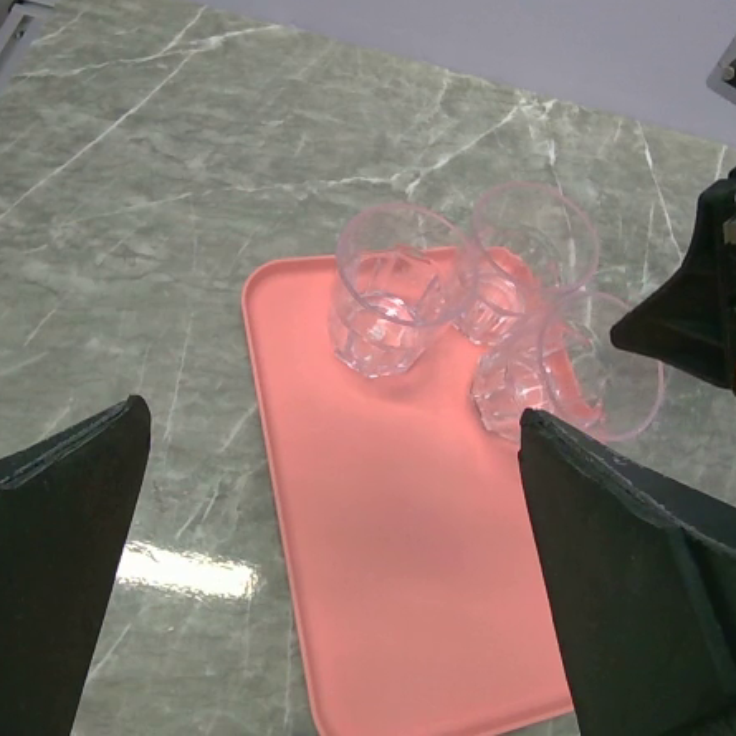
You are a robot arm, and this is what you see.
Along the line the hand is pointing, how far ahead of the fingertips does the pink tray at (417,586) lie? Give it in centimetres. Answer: 4.9
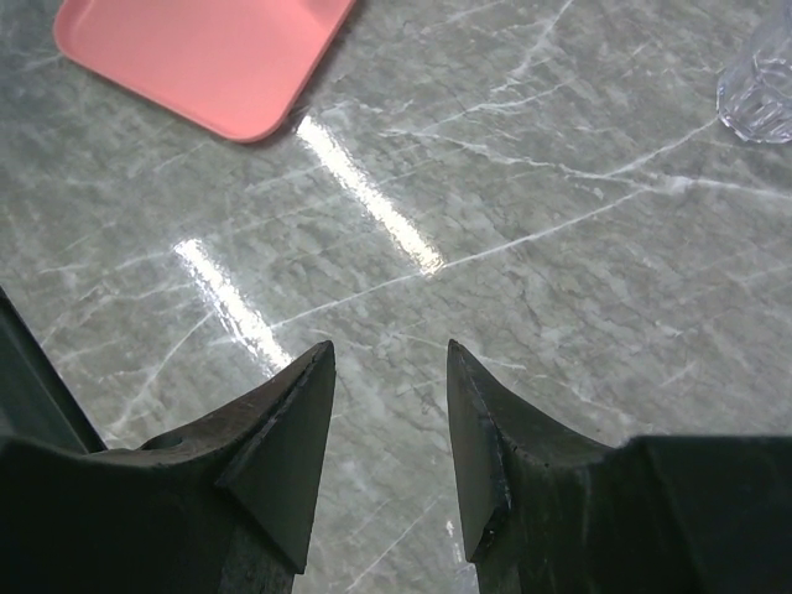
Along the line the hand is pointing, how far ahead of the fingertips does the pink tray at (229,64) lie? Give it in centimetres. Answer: 30.3
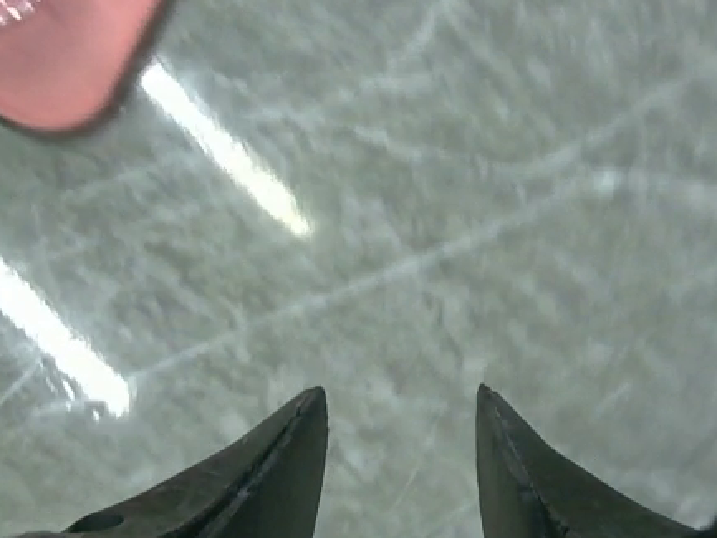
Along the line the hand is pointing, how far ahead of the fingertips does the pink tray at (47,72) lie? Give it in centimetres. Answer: 24.9
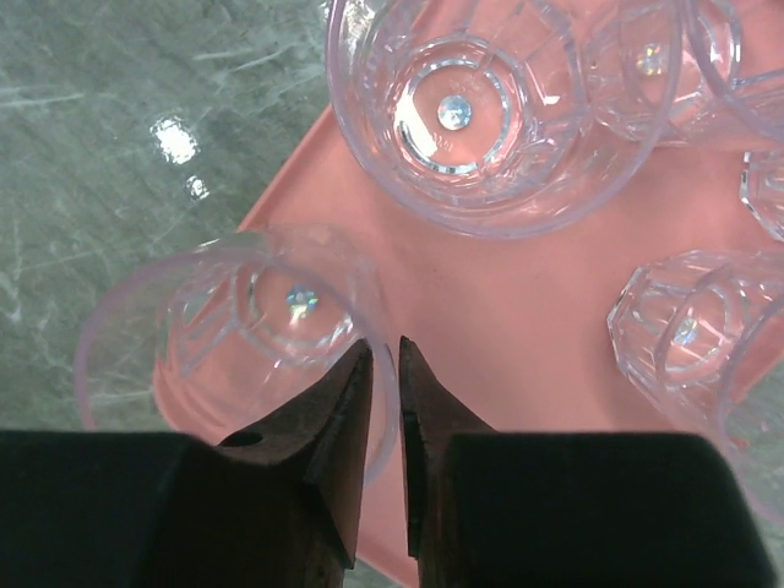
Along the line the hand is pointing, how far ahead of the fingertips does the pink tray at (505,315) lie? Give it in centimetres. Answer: 4.9
